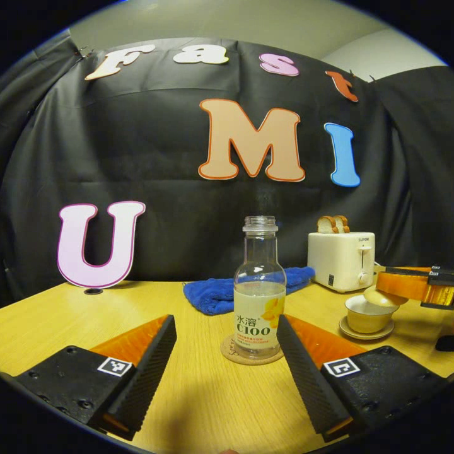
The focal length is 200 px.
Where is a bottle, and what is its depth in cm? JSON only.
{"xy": [259, 296], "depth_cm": 19.3}
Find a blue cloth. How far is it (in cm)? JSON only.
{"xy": [219, 295], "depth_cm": 38.0}
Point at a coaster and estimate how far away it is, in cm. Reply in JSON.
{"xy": [251, 355], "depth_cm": 20.1}
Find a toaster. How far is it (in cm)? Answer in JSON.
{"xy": [341, 260], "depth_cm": 41.1}
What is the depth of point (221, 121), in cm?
56.9
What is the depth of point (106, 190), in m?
0.53
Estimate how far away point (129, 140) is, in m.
0.53
